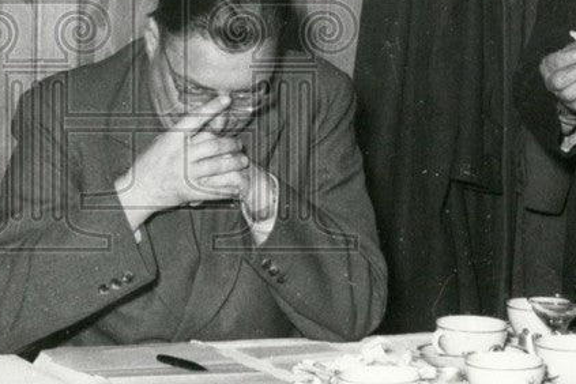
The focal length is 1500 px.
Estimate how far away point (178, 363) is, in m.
2.10
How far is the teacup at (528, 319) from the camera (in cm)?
220.1
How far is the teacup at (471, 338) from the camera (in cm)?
216.8
